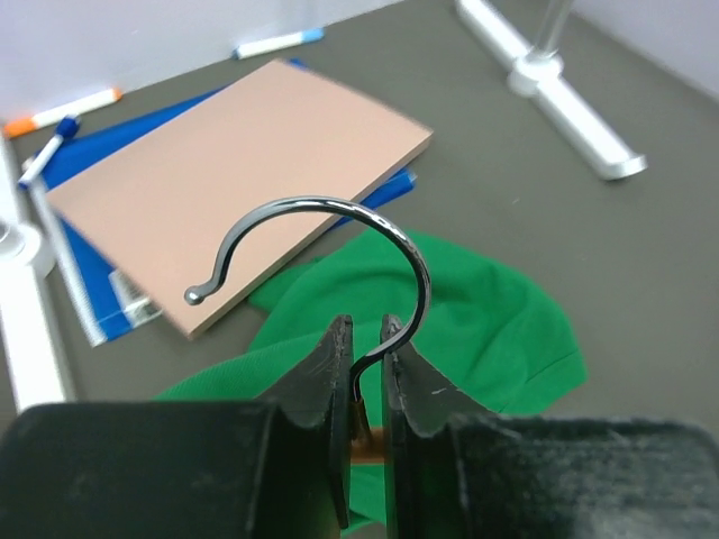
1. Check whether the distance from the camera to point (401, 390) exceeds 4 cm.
yes
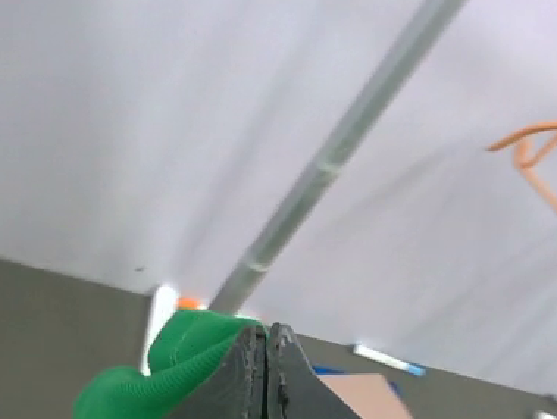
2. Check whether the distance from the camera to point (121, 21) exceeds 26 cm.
yes
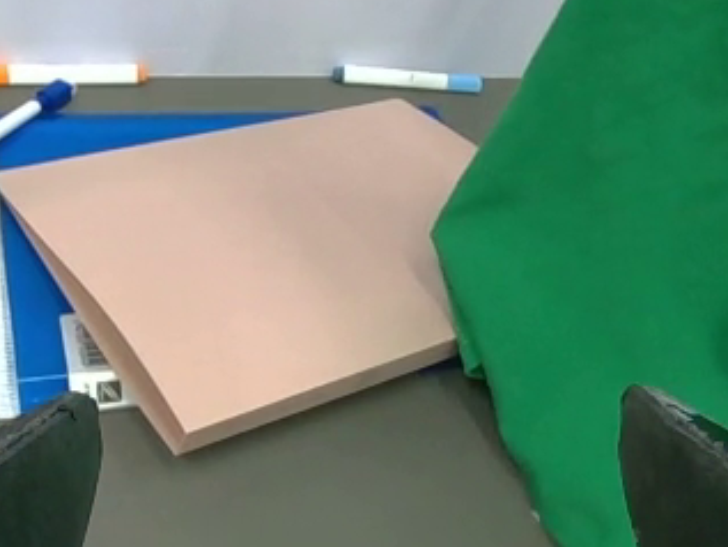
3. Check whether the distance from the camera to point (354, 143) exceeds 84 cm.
no
